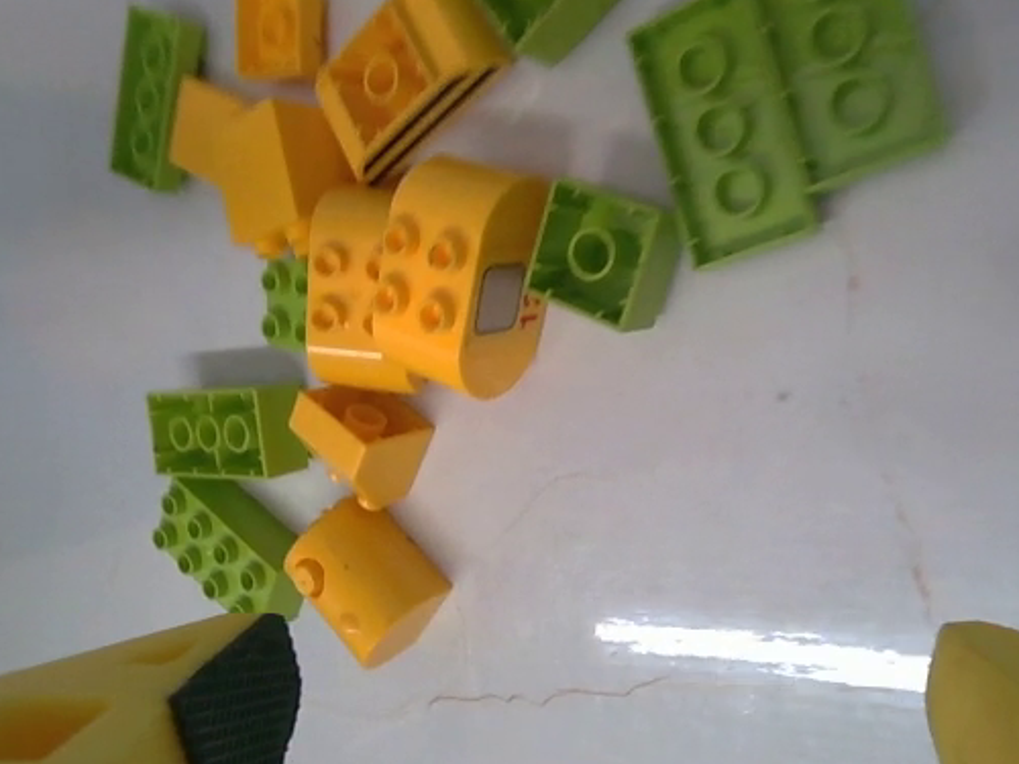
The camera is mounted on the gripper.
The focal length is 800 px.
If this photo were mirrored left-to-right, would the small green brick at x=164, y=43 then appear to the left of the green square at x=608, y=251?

no

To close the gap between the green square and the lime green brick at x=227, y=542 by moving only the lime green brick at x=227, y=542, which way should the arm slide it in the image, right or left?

right

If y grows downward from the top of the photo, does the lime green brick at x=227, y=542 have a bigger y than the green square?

yes

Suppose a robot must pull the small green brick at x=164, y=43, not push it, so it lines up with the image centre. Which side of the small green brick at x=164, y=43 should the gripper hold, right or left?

right

